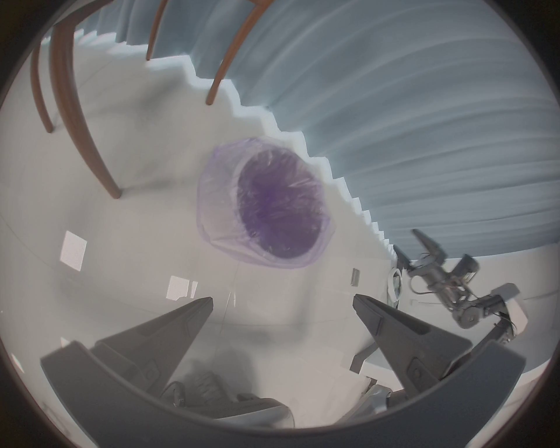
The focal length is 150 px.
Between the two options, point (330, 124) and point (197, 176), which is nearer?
point (197, 176)

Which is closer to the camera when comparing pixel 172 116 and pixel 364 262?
pixel 172 116

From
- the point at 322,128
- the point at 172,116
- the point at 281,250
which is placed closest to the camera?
the point at 281,250

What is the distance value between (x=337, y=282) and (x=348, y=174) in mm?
577

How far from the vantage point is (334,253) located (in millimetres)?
767

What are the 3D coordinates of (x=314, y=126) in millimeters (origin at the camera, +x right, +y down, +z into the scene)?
(153, -436, 591)

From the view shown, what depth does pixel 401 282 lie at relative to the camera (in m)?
1.521

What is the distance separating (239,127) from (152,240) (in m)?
0.479

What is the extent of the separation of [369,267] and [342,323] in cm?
51.5

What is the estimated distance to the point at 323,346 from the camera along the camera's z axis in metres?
0.641

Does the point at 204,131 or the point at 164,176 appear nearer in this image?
the point at 164,176

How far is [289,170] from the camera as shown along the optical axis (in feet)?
1.068

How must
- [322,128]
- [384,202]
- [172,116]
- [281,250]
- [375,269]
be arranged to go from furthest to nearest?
[375,269] → [384,202] → [322,128] → [172,116] → [281,250]

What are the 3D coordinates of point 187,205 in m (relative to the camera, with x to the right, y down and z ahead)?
(-0.255, -0.052, 0.378)

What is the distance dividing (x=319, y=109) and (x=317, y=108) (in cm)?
2.0

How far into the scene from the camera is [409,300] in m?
1.449

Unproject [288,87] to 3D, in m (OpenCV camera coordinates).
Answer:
(0.031, -0.513, 0.443)

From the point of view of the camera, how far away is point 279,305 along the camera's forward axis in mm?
508

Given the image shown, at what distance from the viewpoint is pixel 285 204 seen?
0.378 meters

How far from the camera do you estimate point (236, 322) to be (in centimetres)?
40.2

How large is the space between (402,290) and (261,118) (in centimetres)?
225.2

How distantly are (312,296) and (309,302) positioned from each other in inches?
1.24

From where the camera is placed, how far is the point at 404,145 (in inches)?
18.64
